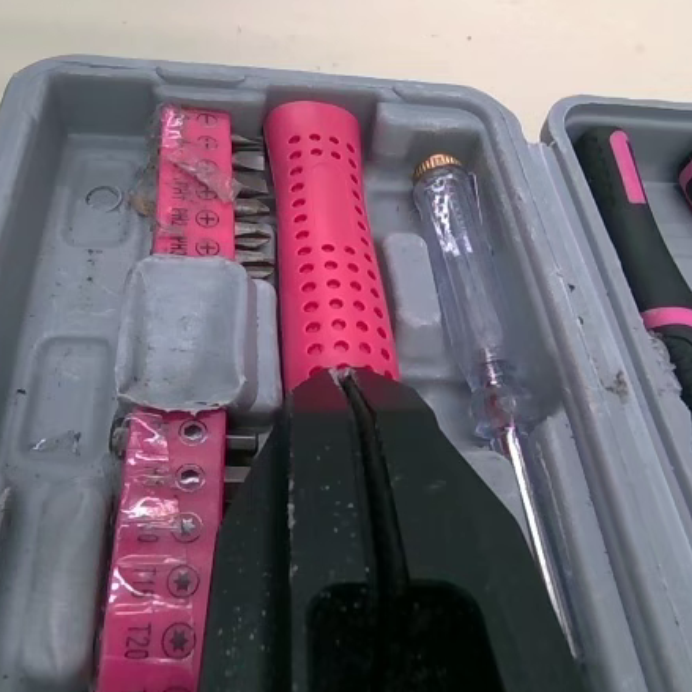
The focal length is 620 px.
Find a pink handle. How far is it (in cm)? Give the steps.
Position in the image: (327, 259)
Edges: (277, 247), (371, 237)
Size in pixels = sqrt((371 - 277)**2 + (247 - 237)**2) = 95 px
Physical size ~ 1.9 cm
Depth = focal length * physical size / size in pixels = 620 * 1.9 / 95 = 12.4 cm
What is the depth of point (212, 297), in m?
0.111
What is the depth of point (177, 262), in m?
0.113
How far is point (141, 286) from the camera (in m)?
0.109
